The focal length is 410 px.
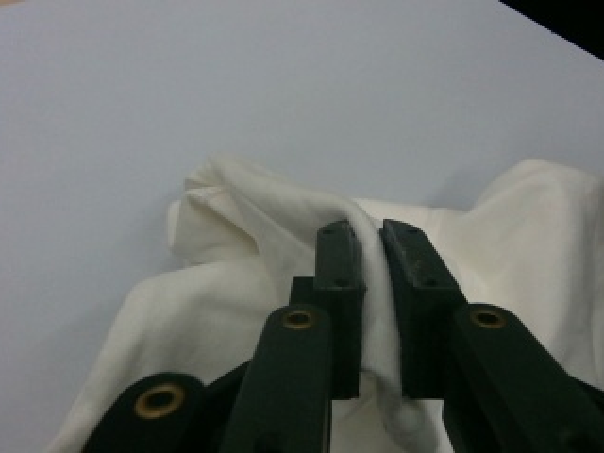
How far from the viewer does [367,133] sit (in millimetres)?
266

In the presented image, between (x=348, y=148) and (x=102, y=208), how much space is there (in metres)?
0.142

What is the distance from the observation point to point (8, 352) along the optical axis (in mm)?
174

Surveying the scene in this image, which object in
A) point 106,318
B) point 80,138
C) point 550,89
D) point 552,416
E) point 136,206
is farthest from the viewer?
point 550,89

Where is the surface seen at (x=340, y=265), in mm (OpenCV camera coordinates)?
(8, 8, 87)

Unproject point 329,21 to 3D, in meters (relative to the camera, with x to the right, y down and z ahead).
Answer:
(0.023, -0.171, 0.340)

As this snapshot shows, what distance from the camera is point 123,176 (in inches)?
9.02

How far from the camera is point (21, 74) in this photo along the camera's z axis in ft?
0.876

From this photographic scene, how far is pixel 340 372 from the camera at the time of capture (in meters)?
0.078

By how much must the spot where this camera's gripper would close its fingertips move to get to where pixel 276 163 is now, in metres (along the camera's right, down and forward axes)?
(-0.033, -0.045, 0.133)

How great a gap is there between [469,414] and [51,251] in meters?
0.199

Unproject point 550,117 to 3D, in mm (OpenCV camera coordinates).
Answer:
(187, -82, 294)

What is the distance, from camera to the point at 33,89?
0.853 ft

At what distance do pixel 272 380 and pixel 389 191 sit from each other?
0.195 meters

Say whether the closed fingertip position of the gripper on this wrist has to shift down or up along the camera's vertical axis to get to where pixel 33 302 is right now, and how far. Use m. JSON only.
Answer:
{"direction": "down", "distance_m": 0.026}

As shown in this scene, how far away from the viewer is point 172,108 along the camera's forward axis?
0.262 meters

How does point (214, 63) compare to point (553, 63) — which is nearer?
point (214, 63)

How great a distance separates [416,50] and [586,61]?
0.167 meters

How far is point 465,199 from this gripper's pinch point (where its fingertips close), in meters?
0.154

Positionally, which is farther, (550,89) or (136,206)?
(550,89)

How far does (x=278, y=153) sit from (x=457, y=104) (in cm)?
14.1

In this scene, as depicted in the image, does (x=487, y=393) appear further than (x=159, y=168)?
No

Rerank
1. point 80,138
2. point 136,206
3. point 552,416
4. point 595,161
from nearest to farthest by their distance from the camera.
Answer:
point 552,416
point 136,206
point 80,138
point 595,161

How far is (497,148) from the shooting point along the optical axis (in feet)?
0.881

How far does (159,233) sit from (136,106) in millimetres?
97

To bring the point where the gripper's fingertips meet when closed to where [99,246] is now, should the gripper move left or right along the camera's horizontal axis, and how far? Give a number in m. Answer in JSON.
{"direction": "left", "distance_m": 0.115}

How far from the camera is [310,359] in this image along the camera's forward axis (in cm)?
6.2
